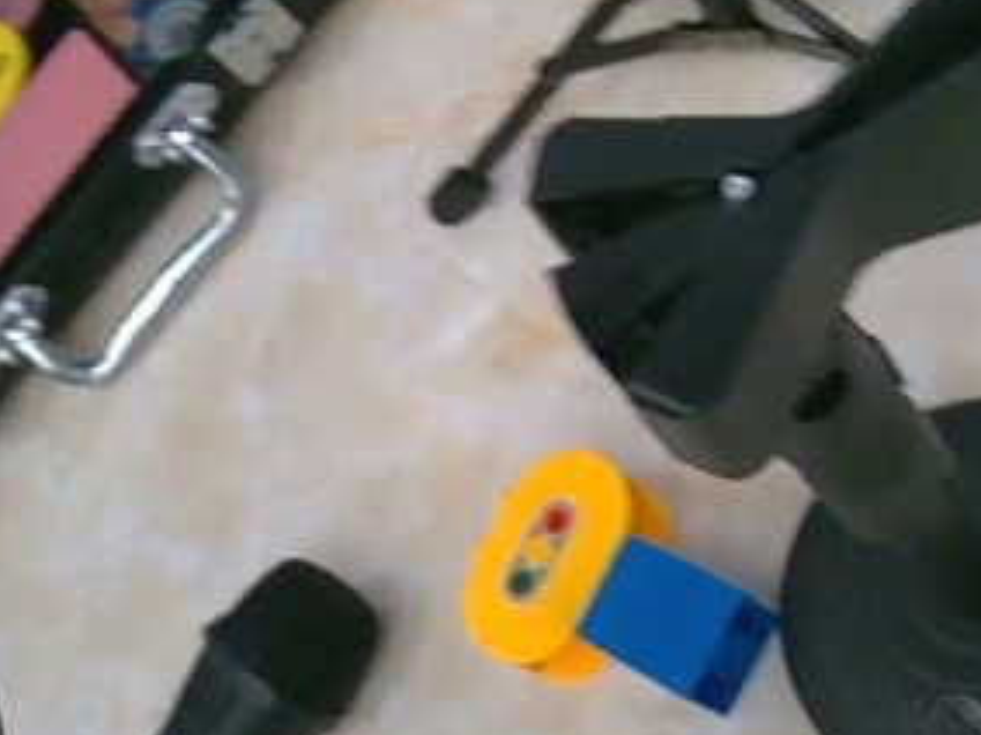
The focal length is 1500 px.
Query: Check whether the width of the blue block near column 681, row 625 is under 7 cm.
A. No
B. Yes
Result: B. Yes
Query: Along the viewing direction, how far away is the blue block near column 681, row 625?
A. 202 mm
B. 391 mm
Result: B. 391 mm
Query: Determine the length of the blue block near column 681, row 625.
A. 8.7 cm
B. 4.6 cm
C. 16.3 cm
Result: B. 4.6 cm
